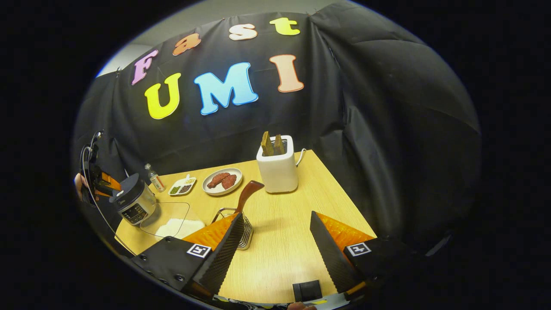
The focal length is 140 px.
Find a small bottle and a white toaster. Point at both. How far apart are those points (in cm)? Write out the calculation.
Small bottle: at (161, 188), depth ≈ 21.9 cm
White toaster: at (276, 166), depth ≈ 16.3 cm
Offset in the image plane ≈ 26.2 cm
Depth offset = 21.9 - 16.3 = 5.6 cm
Distance = √(offset in the image plane² + depth offset²) = √(26.2² + 5.6²) = 26.8 cm
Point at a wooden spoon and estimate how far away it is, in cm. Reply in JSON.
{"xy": [255, 185], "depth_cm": 10.2}
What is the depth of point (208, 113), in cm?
27.3
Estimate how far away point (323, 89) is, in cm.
28.0
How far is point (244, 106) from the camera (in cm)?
28.2
